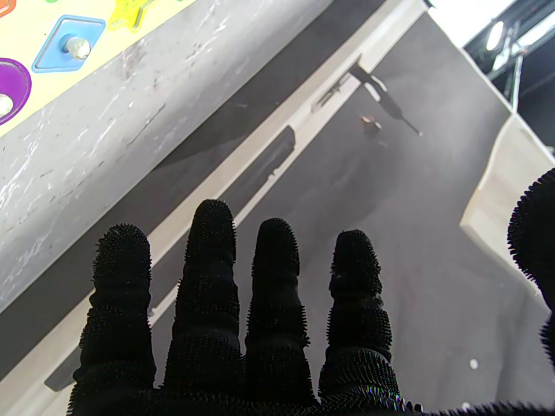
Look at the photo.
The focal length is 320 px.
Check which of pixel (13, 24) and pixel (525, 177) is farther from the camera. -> pixel (525, 177)
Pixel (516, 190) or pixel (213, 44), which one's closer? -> pixel (213, 44)
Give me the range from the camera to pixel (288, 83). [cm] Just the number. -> 70.2
